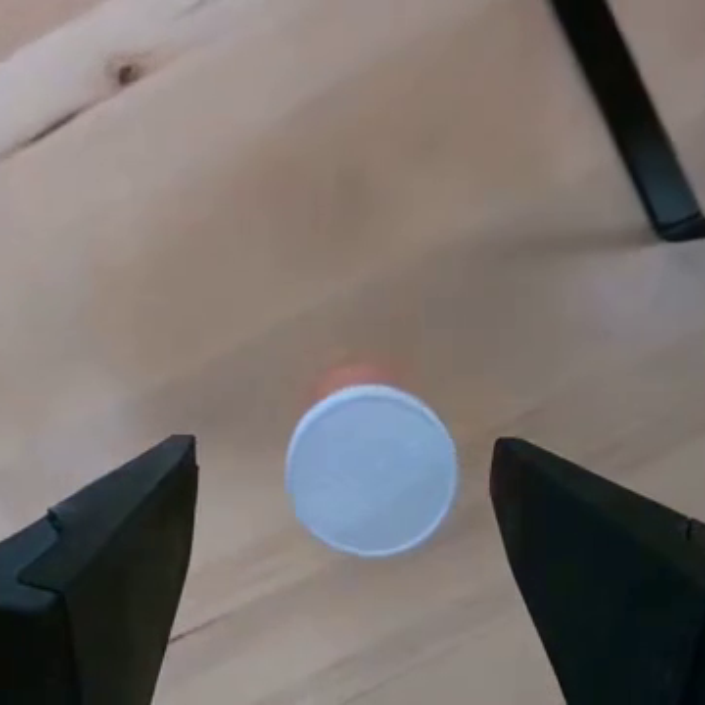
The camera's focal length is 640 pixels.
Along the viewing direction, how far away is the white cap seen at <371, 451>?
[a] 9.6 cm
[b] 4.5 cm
a
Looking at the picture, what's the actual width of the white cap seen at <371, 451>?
2.6 cm
